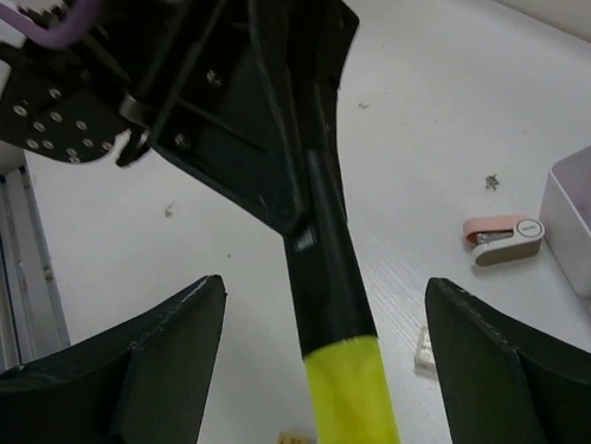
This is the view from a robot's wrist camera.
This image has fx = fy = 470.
<question>As seen in the photo, which lies farther from the camera: pixel <134, 225> or the yellow cap at <353, 401>?
A) the yellow cap at <353, 401>
B) pixel <134, 225></question>
<answer>B) pixel <134, 225></answer>
<question>What margin of depth does pixel <55, 210> have over pixel <254, 188>?
A) 79.9 cm
B) 21.9 cm
C) 41.8 cm</question>
<answer>C) 41.8 cm</answer>
<question>Is pixel <197, 339> nearer to the camera than pixel <100, 208>, or the other way round?
A) pixel <100, 208>
B) pixel <197, 339></question>
<answer>B) pixel <197, 339></answer>
<question>Please report the distance between the lens and pixel <309, 95>.
A) 9.6 cm
B) 6.8 cm
C) 19.0 cm
D) 13.5 cm</question>
<answer>C) 19.0 cm</answer>
<question>If I'm looking through this camera, how far away is pixel <432, 365>?
A) 23.4 cm
B) 15.6 cm
C) 35.1 cm</question>
<answer>C) 35.1 cm</answer>
<question>What's the spatial distance between pixel <134, 225> and the yellow cap at <353, 401>?
A) 25.8 cm
B) 46.2 cm</question>
<answer>B) 46.2 cm</answer>
